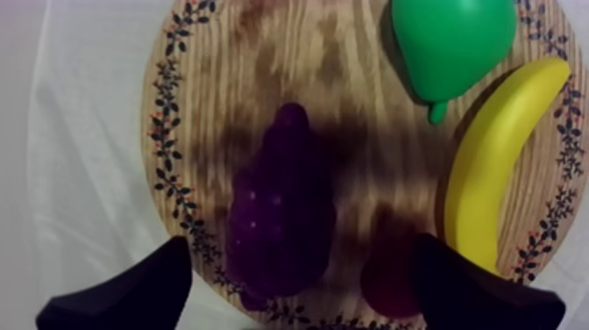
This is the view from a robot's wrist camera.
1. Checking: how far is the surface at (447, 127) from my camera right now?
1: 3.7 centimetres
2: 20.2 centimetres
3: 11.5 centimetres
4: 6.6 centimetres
2: 20.2 centimetres
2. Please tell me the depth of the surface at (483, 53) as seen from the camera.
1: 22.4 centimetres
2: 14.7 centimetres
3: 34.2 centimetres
2: 14.7 centimetres
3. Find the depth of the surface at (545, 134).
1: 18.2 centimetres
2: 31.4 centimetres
1: 18.2 centimetres
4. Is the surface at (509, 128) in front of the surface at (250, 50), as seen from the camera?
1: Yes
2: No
1: Yes
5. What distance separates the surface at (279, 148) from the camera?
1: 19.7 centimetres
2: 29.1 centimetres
1: 19.7 centimetres
